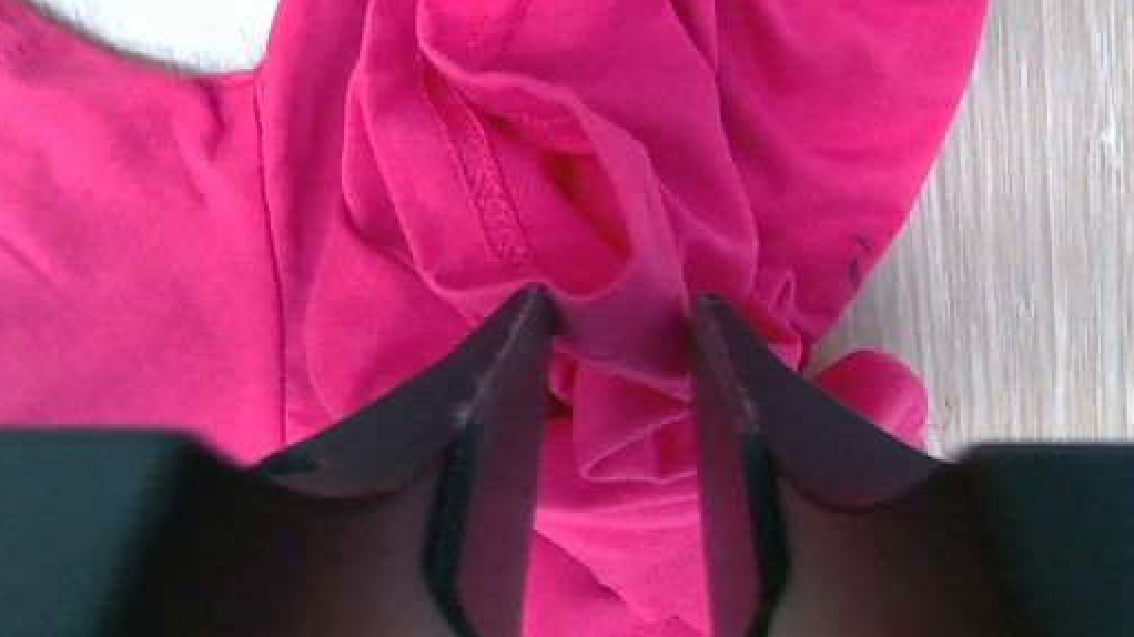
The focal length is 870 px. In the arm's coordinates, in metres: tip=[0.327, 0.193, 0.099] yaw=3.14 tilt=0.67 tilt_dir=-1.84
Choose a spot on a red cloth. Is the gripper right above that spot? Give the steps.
Red cloth: at (629, 27)
Spot straight below the gripper: (610, 309)
Gap right in the picture ≈ 0.013 m
Gap up in the picture ≈ 0.047 m
Picture right, in the arm's axes = (cos(yaw), sin(yaw)) = (cos(3.14), sin(3.14)) = (-1.000, 0.002)
Picture up, in the arm's axes = (-sin(yaw), cos(yaw)) = (-0.002, -1.000)
Move = gap right · picture right + gap up · picture up = 0.013 · (-1.000, 0.002) + 0.047 · (-0.002, -1.000) = (-0.013, -0.047) m
New position = tip + move = (0.327, 0.193) + (-0.013, -0.047) = (0.314, 0.146) m
Distance to move = √((-0.013)² + (-0.047)²) = 0.049 m
Lined up (within 0.02 m)? 0.049 ≥ 0.02, so no
